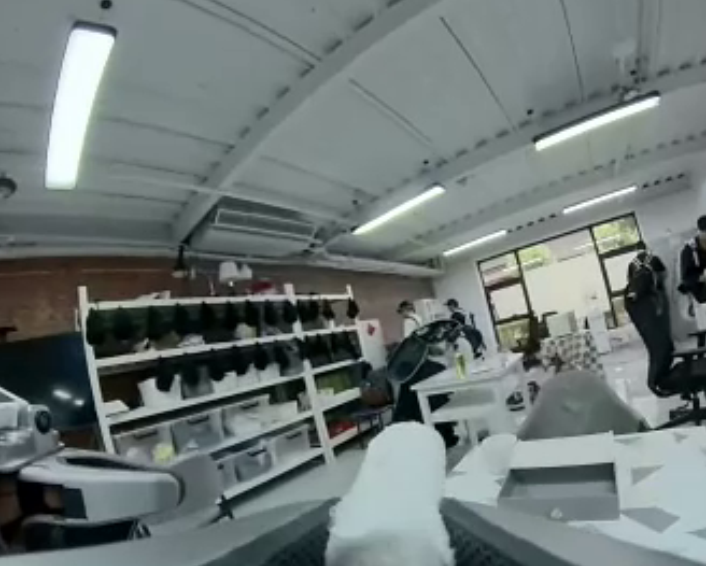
(1) If I'm looking through this camera, how far away is pixel <121, 119>?
A: 54cm
B: 392cm
C: 104cm
D: 202cm
Solution: D
(2) How far back from the lens is pixel <336, 476>?
A: 95cm
B: 161cm
C: 275cm
D: 468cm
Solution: C
(3) From where this photo was taken, how far away is pixel <638, 82>?
A: 383cm
B: 223cm
C: 658cm
D: 1131cm
Solution: B
